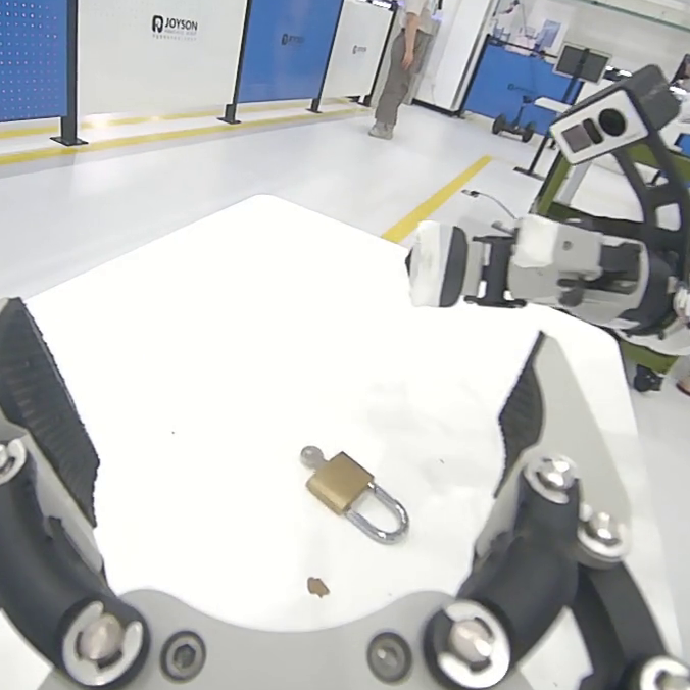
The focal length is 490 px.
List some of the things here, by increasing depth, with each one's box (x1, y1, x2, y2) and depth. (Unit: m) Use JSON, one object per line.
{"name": "brass padlock", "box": [300, 446, 409, 544], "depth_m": 0.357}
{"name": "black monitor", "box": [579, 50, 608, 83], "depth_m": 3.745}
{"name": "black monitor", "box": [556, 45, 588, 77], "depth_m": 3.830}
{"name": "blue barrier panel", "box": [464, 41, 583, 133], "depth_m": 5.045}

